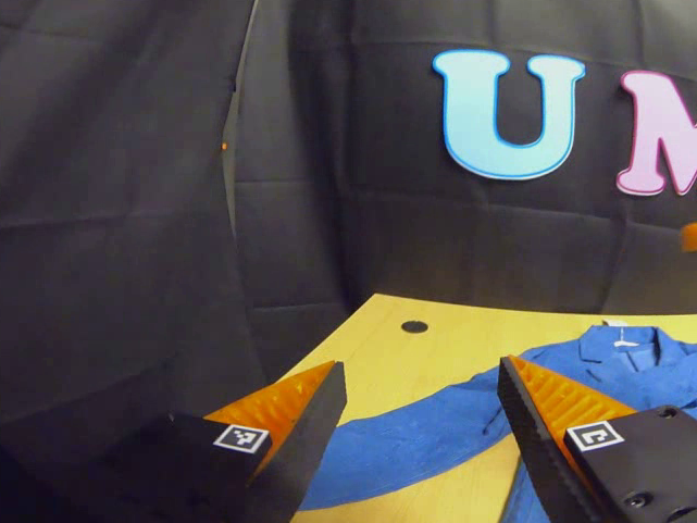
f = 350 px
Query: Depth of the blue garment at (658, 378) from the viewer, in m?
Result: That's 0.35m.
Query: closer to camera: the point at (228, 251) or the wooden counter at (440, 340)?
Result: The wooden counter at (440, 340) is nearer the lens.
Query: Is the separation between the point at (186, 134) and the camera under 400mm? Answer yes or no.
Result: no
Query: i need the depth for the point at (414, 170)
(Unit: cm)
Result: About 74cm.
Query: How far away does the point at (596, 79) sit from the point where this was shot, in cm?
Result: It's about 49cm away.
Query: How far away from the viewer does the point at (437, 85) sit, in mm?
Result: Roughly 639mm from the viewpoint.
